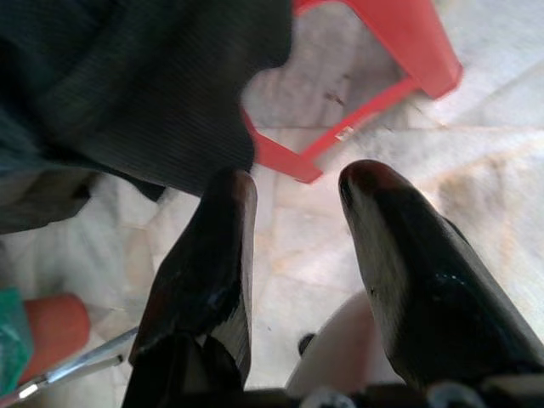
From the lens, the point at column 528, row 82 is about 20.4in away.
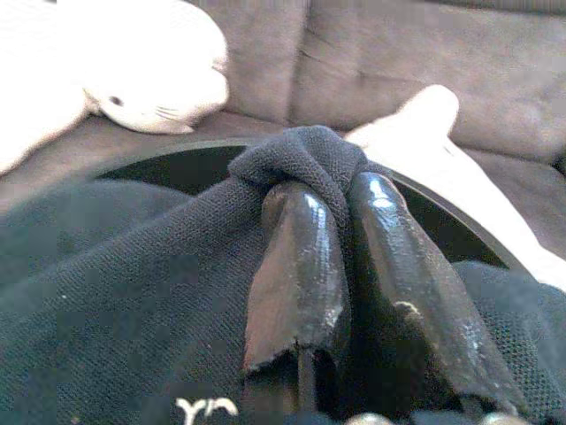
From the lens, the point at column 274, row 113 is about 35.7in away.
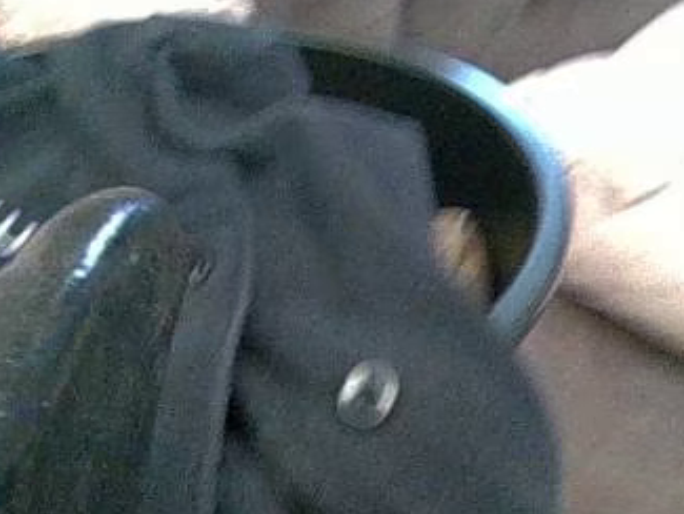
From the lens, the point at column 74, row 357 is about 2.7in away.
